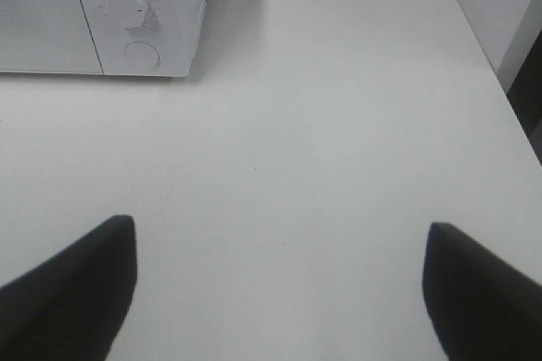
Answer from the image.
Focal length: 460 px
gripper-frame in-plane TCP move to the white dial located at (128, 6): Left 14.0 centimetres and up 2.5 centimetres.
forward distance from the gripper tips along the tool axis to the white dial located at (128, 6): 34.9 centimetres.
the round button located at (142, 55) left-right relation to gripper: Left.
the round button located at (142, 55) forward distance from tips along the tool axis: 39.1 centimetres.
